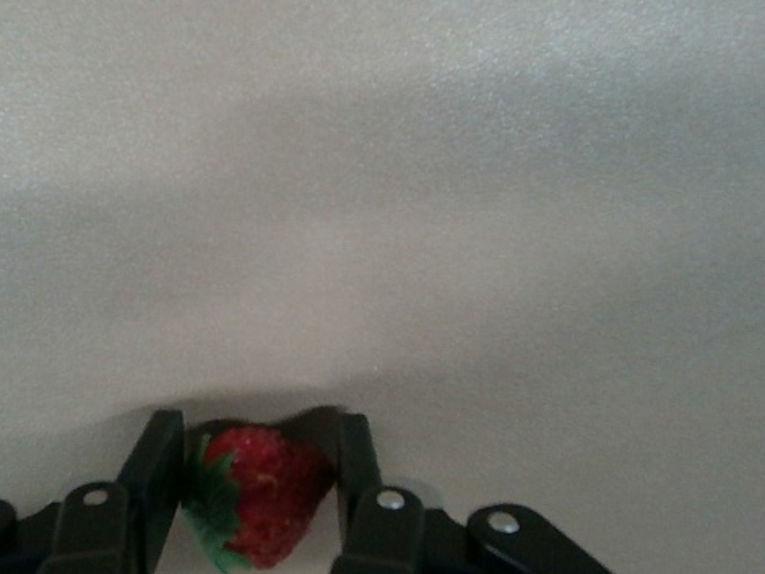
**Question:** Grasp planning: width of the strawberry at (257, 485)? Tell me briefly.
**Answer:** Roughly 0.030 m.

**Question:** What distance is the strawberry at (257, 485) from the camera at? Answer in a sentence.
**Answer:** The camera is 0.135 m from the strawberry at (257, 485).

